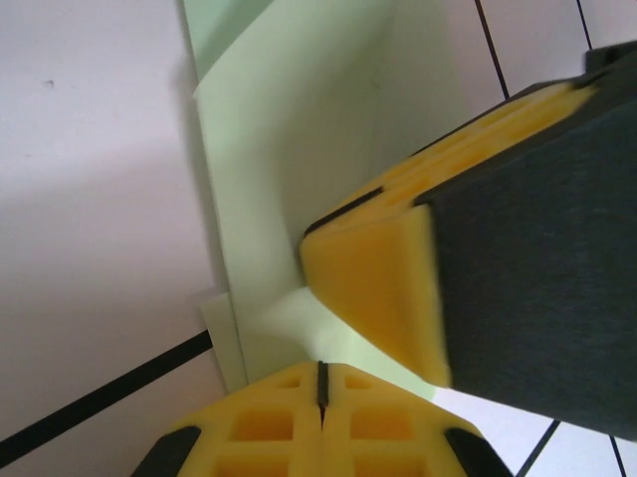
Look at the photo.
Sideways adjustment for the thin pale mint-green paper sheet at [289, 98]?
Left by 0.9 cm
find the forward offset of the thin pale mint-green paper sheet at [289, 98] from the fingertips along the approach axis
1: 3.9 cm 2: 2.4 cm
1: 3.9 cm
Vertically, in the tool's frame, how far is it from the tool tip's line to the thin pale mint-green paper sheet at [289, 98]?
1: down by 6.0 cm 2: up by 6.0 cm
2: up by 6.0 cm
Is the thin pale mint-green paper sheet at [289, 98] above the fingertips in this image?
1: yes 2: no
1: yes
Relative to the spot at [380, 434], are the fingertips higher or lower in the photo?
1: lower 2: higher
2: higher
